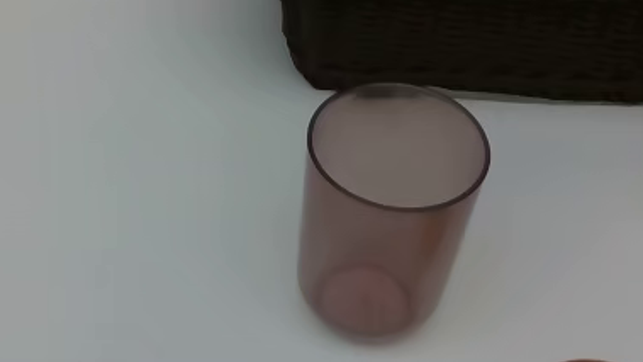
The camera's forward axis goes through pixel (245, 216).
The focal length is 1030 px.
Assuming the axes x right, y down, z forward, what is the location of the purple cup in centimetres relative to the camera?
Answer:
(5.4, -0.1, 37.9)
